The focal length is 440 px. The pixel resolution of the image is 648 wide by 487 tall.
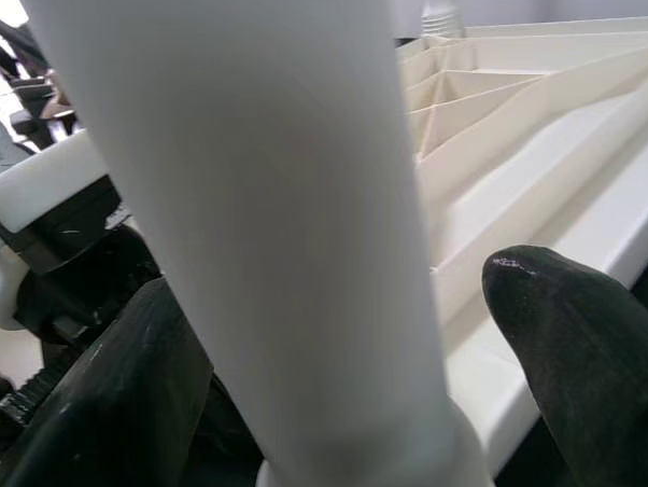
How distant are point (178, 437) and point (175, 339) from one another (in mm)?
14

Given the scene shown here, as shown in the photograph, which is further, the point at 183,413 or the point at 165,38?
the point at 183,413

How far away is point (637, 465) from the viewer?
5.6 centimetres

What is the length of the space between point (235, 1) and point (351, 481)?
0.070 metres

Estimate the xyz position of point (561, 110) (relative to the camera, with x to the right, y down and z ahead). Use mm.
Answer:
(141, -79, 254)

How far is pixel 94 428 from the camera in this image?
57mm

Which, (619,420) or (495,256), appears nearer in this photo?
(619,420)

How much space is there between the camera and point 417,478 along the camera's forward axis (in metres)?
0.073

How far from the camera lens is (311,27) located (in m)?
0.048

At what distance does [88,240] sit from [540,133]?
236 mm

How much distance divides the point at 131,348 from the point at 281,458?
0.099 feet

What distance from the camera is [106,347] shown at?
0.216 ft

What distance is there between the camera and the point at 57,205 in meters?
0.100

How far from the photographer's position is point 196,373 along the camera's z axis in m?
0.069

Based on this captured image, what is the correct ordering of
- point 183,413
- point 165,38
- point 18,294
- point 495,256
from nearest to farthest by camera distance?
point 165,38
point 183,413
point 495,256
point 18,294

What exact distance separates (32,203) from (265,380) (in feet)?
0.236

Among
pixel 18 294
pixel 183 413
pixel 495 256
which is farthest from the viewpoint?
pixel 18 294

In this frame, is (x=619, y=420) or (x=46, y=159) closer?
(x=619, y=420)

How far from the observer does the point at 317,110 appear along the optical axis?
51 mm

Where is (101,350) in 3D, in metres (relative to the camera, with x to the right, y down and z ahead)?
(-0.034, 0.016, 0.066)

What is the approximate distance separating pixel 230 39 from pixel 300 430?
0.179ft

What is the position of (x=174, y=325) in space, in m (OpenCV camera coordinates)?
(-0.023, 0.013, 0.068)

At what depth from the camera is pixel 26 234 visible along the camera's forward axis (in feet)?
0.327
